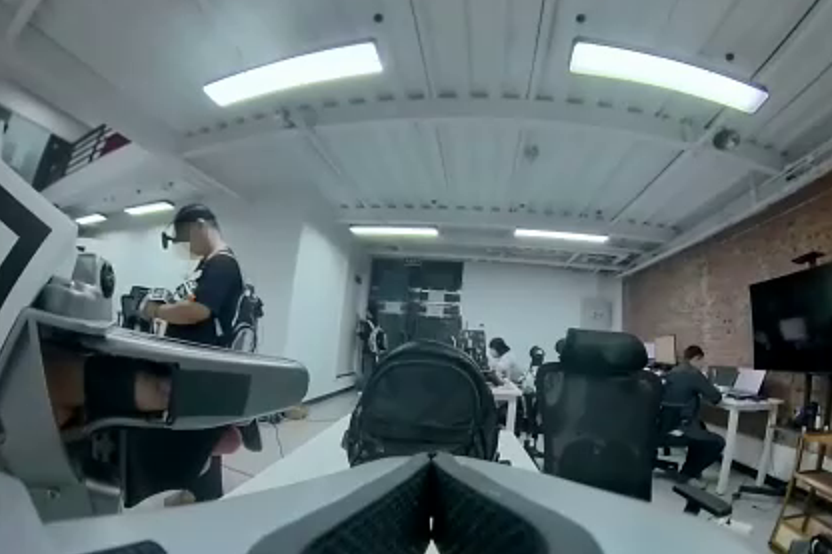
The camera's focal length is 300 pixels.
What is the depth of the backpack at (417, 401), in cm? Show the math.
Actual span ≈ 27.1 cm
Edges: (357, 404), (493, 398)
Span in pixels = √((493 − 357)² + (404 − 398)²) = 136 px
Distance from the camera = focal length × actual span / span in pixels = 300 × 27.1 / 136 = 59.8 cm
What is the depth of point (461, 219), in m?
3.993
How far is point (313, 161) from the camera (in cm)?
300.3
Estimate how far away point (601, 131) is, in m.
1.862
